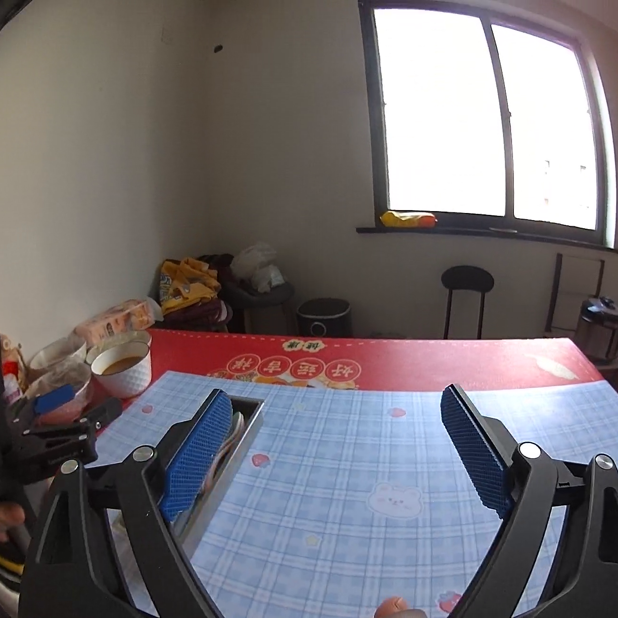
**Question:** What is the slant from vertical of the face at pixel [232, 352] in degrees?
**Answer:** 87°

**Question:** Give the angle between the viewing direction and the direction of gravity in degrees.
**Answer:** 70°

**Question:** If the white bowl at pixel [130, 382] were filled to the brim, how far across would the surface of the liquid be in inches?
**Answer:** 5.5 in

